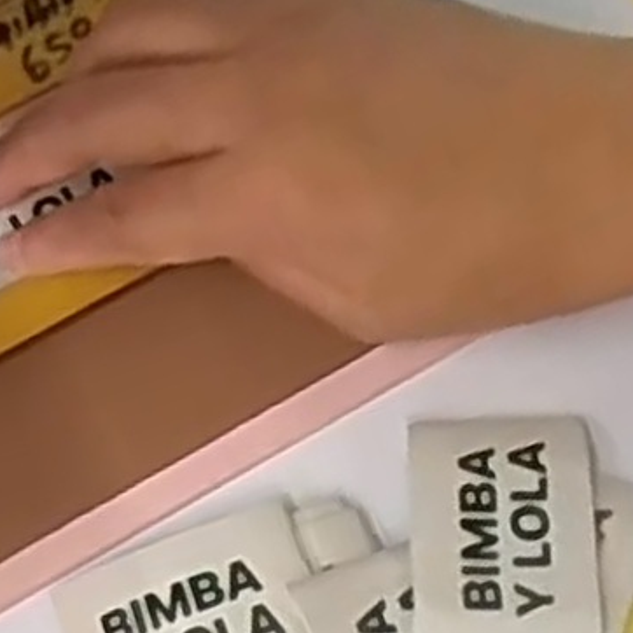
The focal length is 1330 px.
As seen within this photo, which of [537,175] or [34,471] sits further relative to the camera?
[34,471]

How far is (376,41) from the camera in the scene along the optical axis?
0.288 m

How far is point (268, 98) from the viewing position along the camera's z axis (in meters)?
0.283

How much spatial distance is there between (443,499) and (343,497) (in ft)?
0.078

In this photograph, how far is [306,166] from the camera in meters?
0.276

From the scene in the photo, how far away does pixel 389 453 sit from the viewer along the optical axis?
1.020 ft

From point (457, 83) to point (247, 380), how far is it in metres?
0.086

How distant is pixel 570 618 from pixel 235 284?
0.110 meters

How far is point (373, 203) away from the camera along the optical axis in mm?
277

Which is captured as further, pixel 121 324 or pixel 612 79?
pixel 121 324

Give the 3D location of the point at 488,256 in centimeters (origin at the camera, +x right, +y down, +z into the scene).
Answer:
(3.6, -1.2, 28.2)

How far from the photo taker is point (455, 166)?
10.91 inches

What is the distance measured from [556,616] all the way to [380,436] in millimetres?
57

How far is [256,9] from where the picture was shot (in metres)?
0.296

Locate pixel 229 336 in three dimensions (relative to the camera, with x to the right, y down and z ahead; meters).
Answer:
(-0.021, 0.005, 0.320)

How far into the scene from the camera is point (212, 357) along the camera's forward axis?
0.320 meters

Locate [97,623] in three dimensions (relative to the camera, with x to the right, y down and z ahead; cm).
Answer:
(-5.0, 6.9, 29.5)

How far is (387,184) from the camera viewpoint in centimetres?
27.6

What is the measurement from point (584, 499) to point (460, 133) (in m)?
0.089

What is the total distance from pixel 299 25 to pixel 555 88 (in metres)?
0.056
